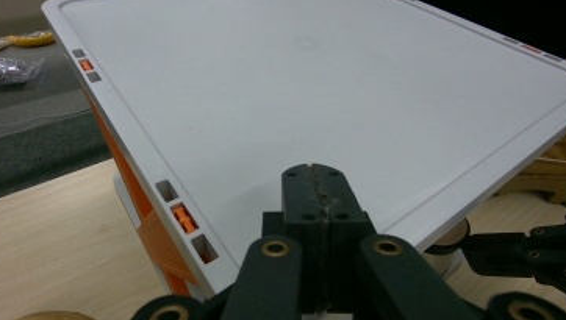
| pixel <111, 138> camera depth | 0.175 m |
| camera range to pixel <424, 91> | 0.174 m |
| farther target (pixel <396, 178>, pixel <379, 64>) | pixel <379, 64> |
| pixel <349, 13> observed depth | 0.240 m |
| pixel <379, 64>–pixel <424, 91> distance | 0.031 m |
| measured depth of pixel <36, 239> | 0.281 m |
